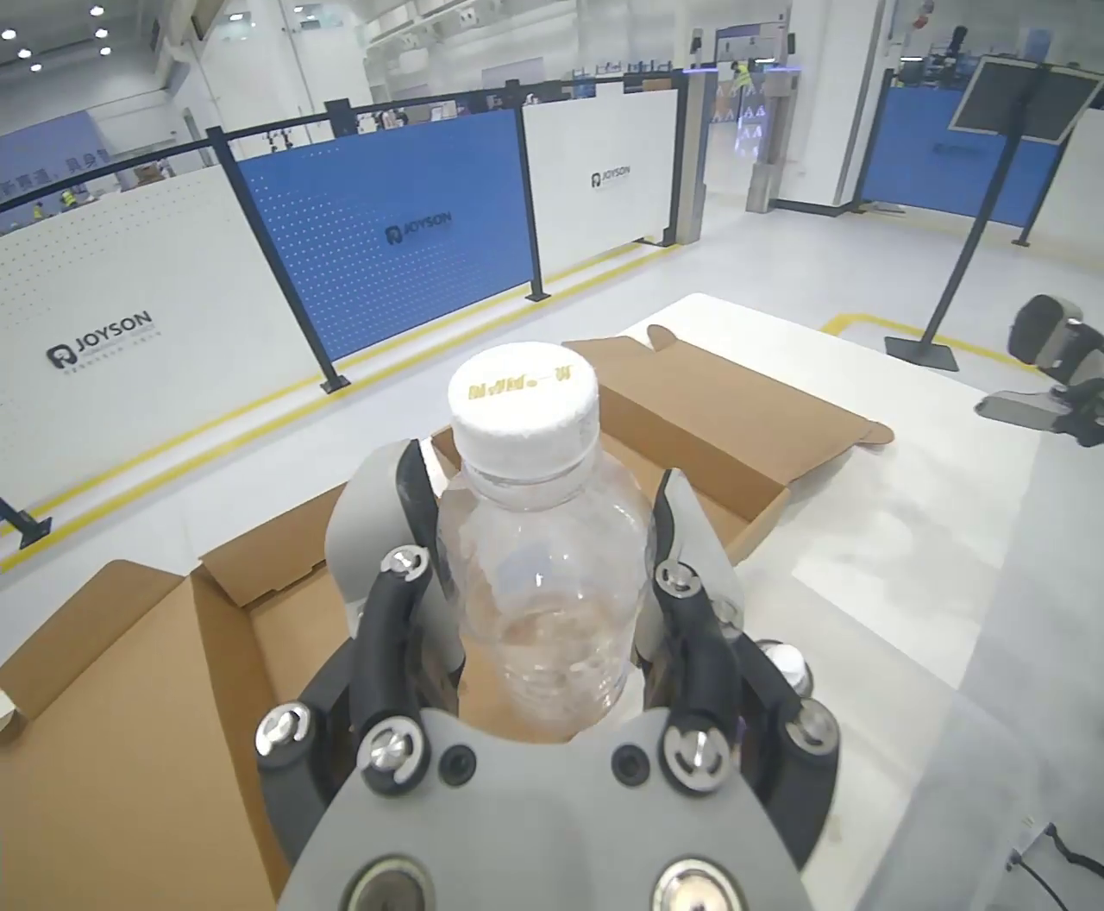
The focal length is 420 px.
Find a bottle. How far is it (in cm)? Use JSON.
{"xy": [536, 561], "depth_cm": 10.1}
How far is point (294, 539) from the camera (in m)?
0.405
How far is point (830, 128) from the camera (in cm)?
327.8
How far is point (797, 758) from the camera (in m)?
0.065
